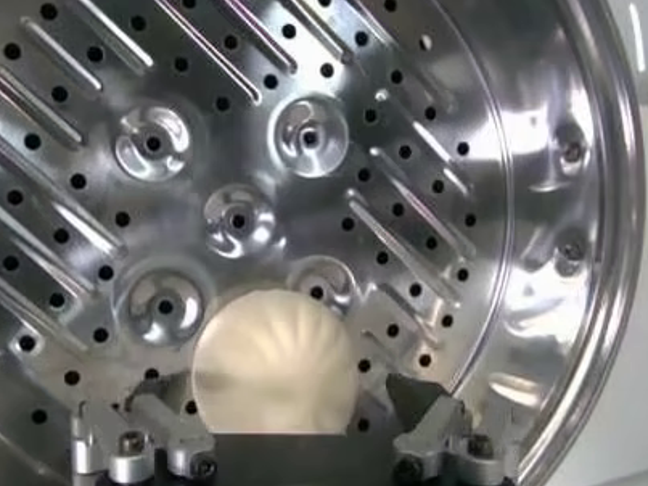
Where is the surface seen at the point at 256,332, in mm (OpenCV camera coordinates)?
(-30, 39, 230)

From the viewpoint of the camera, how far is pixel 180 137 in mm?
233

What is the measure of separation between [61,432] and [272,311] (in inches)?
4.41

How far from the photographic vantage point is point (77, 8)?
0.702ft

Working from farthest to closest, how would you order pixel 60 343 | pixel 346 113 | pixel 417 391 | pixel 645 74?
pixel 645 74 → pixel 346 113 → pixel 60 343 → pixel 417 391

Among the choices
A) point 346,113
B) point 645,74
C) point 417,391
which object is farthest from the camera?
point 645,74

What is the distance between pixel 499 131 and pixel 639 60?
0.30 metres

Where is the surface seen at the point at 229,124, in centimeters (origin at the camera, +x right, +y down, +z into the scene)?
(-4.4, -5.4, 24.0)

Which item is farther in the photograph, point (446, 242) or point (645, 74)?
point (645, 74)

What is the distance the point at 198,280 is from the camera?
9.56 inches

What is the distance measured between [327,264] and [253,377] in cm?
6.8

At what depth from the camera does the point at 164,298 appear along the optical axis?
23.9cm

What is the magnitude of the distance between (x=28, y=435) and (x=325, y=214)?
0.17 meters

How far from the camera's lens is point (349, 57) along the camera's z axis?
0.26 meters

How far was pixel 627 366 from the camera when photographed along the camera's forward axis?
0.52 m

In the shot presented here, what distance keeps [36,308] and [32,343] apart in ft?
0.05

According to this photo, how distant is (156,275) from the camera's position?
0.776ft

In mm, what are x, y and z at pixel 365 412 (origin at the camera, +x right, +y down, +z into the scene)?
(21, 90, 281)

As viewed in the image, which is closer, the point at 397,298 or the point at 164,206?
the point at 164,206

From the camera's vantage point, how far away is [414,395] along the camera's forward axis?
0.20 meters

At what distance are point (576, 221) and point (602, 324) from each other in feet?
0.15

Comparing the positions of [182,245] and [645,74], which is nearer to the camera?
[182,245]

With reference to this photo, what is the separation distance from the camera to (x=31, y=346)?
22.0 cm
